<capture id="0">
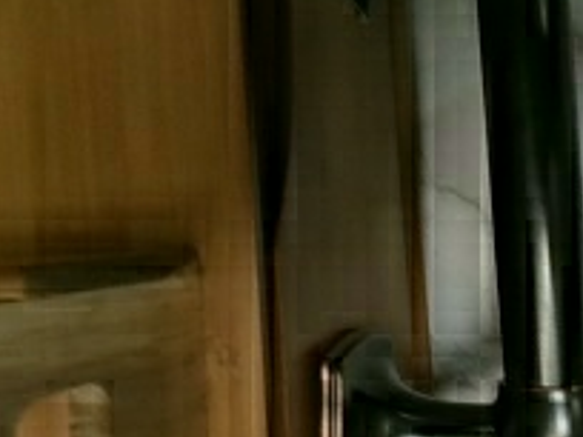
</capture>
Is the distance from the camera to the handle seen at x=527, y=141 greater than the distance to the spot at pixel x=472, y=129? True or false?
False

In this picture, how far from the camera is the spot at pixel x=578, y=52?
26.8cm

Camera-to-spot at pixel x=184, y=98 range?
17.7cm

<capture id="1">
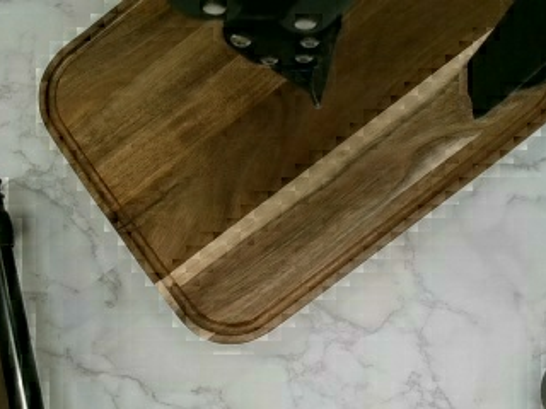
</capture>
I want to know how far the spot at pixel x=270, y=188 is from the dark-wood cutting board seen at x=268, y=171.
1.4cm

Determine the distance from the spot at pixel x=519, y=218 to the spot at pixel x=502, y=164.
4.7cm

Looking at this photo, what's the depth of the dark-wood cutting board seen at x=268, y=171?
43.8cm

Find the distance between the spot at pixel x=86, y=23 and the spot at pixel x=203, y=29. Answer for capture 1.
11.6cm

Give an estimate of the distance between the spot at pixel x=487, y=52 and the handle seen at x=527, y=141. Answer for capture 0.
2.3cm

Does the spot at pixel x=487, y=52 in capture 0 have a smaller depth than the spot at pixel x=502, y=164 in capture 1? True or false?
True

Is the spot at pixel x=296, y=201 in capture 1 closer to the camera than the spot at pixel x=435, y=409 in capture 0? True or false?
False

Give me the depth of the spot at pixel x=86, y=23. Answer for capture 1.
48.6cm

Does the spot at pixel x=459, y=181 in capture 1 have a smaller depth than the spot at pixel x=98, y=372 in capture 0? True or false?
False

